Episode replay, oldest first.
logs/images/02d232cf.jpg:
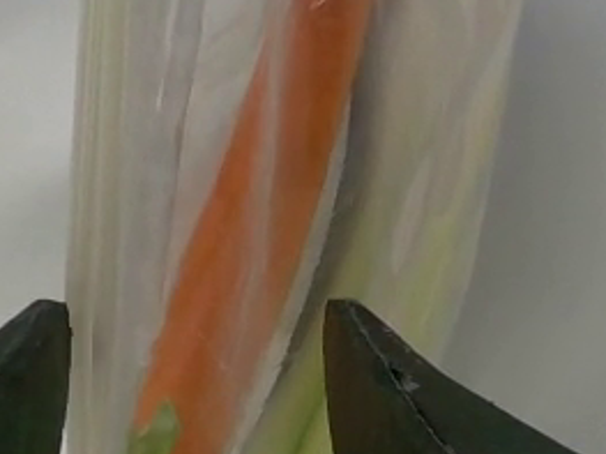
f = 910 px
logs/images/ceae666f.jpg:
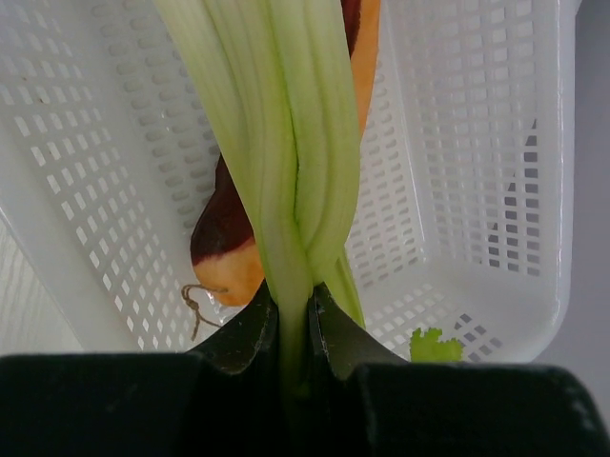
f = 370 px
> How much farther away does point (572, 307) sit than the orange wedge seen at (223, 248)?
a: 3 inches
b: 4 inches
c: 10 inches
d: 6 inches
b
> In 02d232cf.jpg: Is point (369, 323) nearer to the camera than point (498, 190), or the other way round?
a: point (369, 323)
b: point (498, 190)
a
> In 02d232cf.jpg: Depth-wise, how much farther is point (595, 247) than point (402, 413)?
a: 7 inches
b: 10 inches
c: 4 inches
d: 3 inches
b
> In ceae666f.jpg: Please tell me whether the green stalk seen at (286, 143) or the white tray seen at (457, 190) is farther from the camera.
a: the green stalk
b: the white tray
b
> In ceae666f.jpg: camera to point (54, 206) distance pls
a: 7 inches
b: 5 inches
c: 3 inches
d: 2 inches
b
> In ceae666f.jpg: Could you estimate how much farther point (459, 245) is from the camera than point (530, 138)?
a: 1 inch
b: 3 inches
b
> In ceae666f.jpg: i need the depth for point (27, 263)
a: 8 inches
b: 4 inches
a
